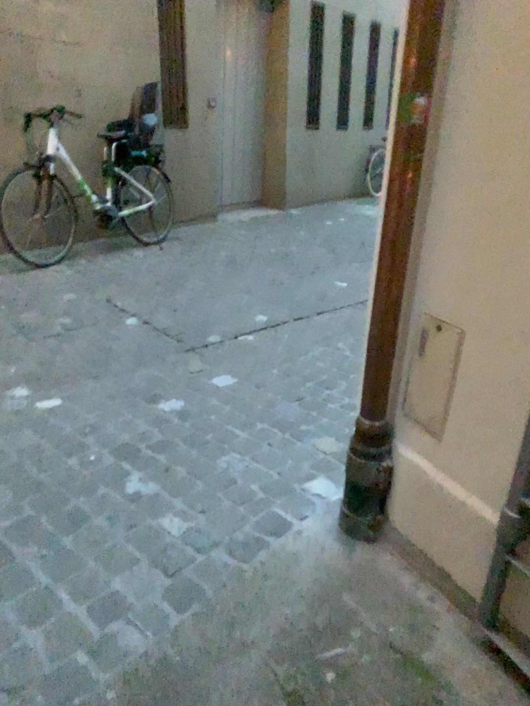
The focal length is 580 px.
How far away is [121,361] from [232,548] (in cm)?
142

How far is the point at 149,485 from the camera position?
1848 mm

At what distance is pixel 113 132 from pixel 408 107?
402 centimetres

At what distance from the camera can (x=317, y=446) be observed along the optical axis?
6.93 feet

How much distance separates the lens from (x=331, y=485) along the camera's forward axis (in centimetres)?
189

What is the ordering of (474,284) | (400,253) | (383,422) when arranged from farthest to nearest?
(383,422)
(400,253)
(474,284)

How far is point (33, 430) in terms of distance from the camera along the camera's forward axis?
7.01 ft

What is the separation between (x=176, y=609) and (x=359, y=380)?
1447mm

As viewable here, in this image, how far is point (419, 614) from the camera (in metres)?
1.42

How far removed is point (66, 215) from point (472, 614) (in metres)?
4.22

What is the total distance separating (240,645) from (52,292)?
2.78 metres

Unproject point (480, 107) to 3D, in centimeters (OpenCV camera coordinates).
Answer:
(45, -50, 121)

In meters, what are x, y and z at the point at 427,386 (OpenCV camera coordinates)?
(0.42, 0.10, 1.48)

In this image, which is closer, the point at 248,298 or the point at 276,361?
the point at 276,361

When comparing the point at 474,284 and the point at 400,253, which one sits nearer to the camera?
the point at 474,284

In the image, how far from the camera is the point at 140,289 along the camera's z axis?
3.79 m

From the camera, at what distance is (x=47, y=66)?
432 cm

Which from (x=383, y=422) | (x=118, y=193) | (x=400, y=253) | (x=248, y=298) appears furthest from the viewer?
(x=118, y=193)

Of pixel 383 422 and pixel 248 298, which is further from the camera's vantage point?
pixel 248 298

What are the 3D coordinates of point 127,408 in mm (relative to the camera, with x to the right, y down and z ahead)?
(-556, 256, 2344)

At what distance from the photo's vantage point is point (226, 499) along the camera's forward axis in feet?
5.90

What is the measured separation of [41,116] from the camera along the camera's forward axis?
435 cm

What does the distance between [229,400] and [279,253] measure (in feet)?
8.90
